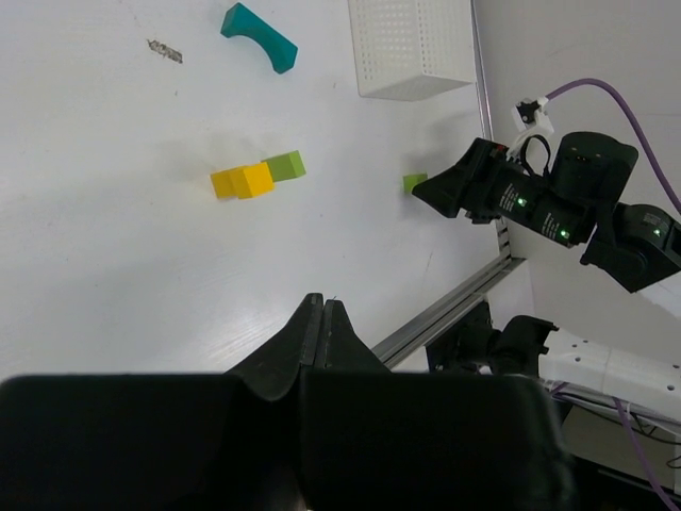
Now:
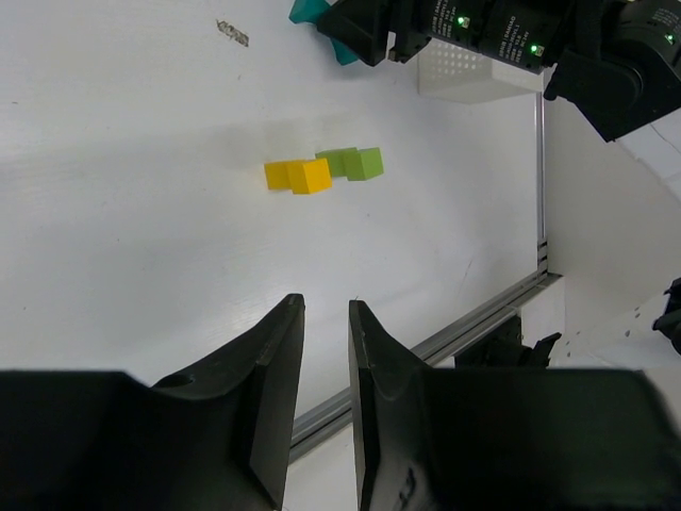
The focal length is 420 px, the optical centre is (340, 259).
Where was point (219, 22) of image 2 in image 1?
[150, 42]
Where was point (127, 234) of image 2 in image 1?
[76, 253]
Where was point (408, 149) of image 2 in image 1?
[354, 149]
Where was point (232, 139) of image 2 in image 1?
[175, 153]
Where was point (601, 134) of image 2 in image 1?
moved
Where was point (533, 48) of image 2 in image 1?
moved
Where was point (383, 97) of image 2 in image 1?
[324, 101]
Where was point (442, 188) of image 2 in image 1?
[393, 184]
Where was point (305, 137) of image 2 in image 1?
[249, 145]
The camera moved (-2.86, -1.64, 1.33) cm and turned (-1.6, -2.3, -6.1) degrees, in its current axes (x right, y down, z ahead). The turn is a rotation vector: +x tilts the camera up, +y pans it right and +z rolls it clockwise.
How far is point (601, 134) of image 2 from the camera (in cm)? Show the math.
Match in image 1: it moved, so can't triangulate
Estimated depth: about 29.9 cm
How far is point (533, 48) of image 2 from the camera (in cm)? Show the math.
Match in image 1: it moved, so can't triangulate
Estimated depth: about 29.7 cm
